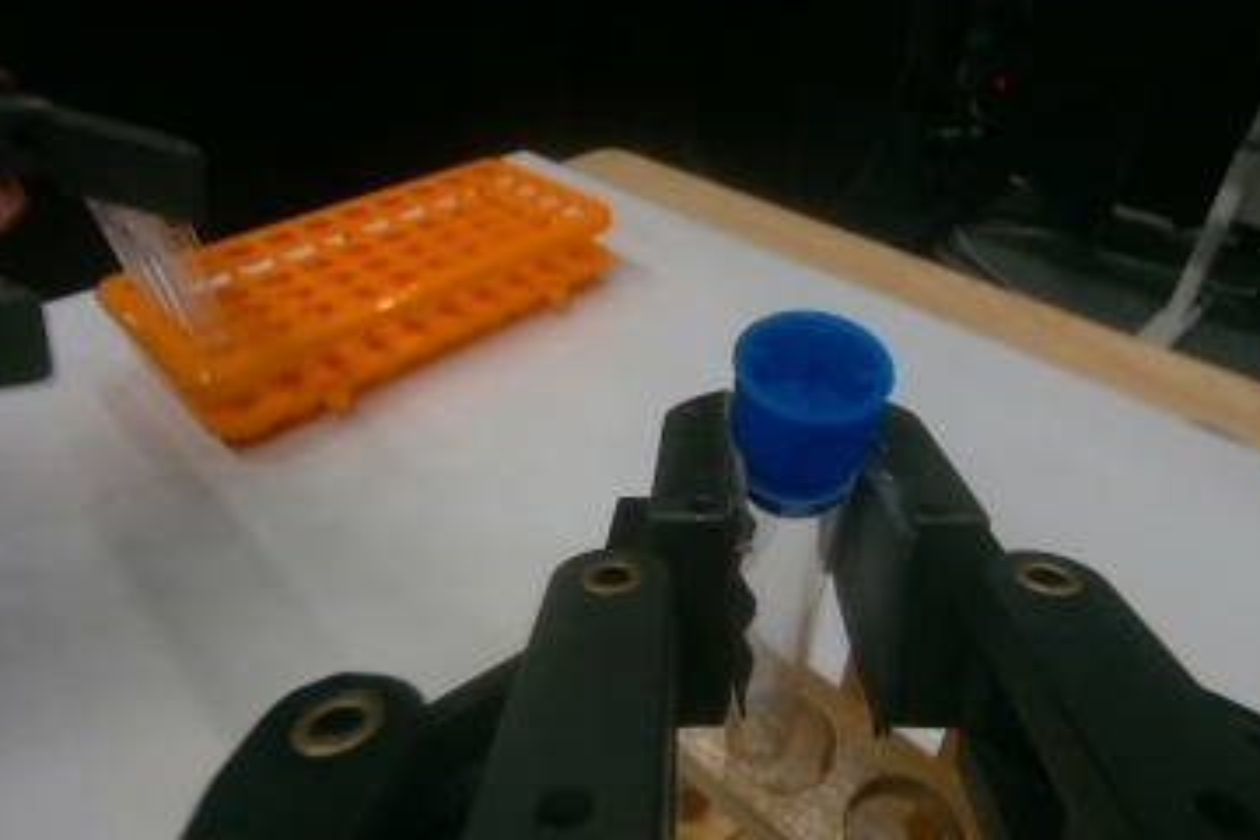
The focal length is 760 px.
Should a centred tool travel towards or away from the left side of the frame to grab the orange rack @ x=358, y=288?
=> Towards
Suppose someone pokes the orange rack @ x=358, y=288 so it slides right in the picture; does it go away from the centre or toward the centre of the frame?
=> Toward the centre
